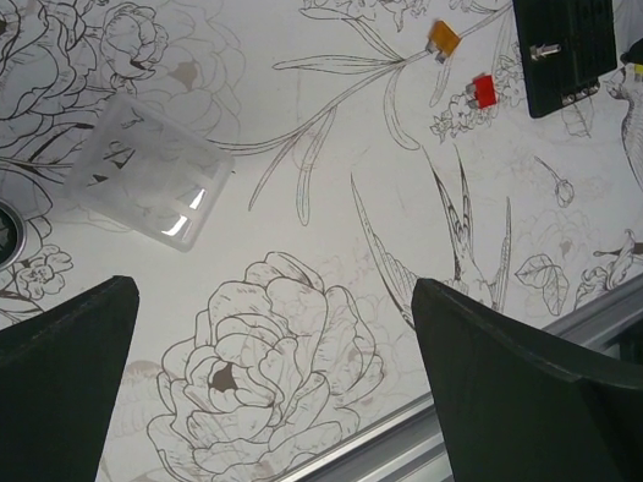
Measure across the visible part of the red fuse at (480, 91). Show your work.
True span ≈ 1.9 cm
Edge pixels: (478, 77), (483, 107)
Span in the image = sqrt((483 - 478)^2 + (107 - 77)^2) = 30 px
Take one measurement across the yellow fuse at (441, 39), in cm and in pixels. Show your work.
True span ≈ 1.8 cm
Edge pixels: (430, 51), (451, 30)
Span in the image = sqrt((451 - 430)^2 + (51 - 30)^2) = 30 px
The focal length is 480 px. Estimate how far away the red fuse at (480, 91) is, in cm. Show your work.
Distance from the camera = focal length * true span / span in the image = 480 * 1.9 / 30 = 30.4 cm
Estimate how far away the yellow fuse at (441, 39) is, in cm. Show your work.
Distance from the camera = focal length * true span / span in the image = 480 * 1.8 / 30 = 28.8 cm
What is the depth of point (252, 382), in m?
0.260
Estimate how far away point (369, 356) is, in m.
0.293
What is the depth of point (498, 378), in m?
0.093
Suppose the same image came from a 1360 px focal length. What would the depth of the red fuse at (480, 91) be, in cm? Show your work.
Distance from the camera = focal length * true span / span in the image = 1360 * 1.9 / 30 = 86.1 cm
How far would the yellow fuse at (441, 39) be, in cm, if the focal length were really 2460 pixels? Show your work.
Distance from the camera = focal length * true span / span in the image = 2460 * 1.8 / 30 = 147.6 cm
